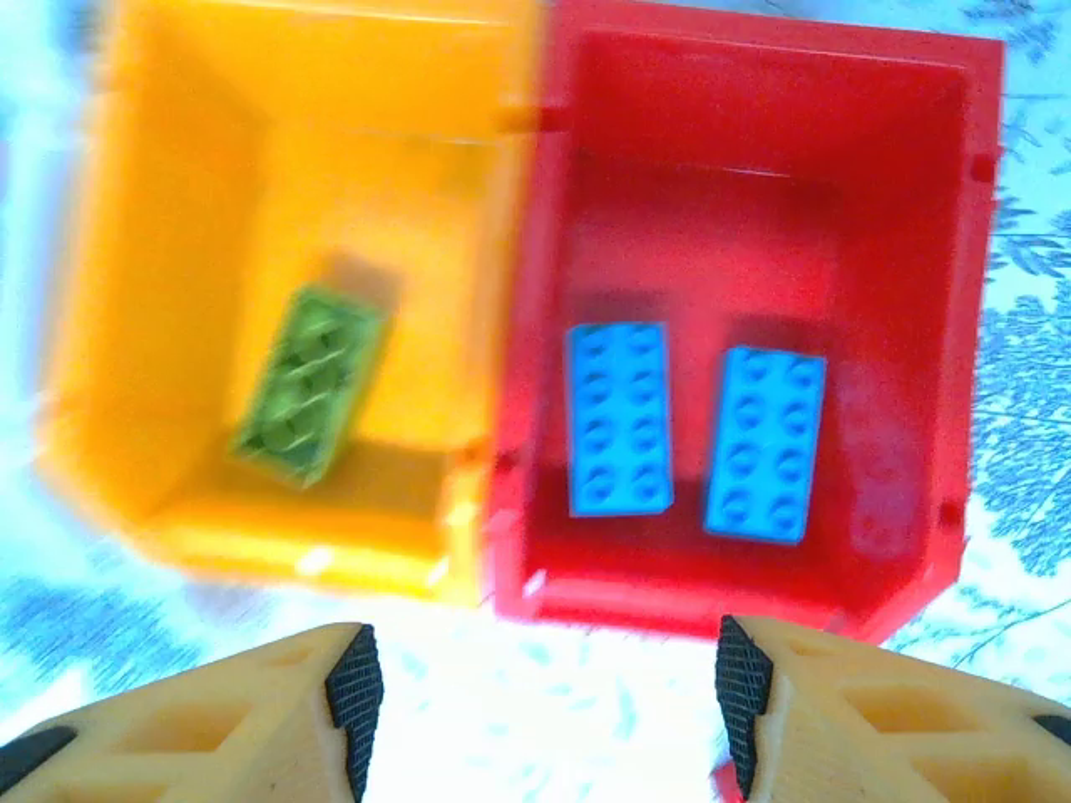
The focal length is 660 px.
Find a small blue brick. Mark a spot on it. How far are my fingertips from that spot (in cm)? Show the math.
Where the fingertips would meet: at (548, 649), depth ≈ 9.3 cm
Small blue brick: at (614, 360), depth ≈ 22.3 cm
Forward = object depth − fingertip depth = 22.3 − 9.3 = 13.0 cm
Right of the fingertips ≈ 2.4 cm
Down from the fingertips ≈ -4.9 cm
Straight-line distance = √(forward² + right² + down²) = √(13.0² + 2.4² + (-4.9)²) = 14.1 cm
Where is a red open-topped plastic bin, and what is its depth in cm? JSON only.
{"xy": [753, 179], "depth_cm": 24.2}
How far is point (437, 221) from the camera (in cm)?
24.8
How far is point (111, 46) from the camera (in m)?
0.17
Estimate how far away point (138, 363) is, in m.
0.19
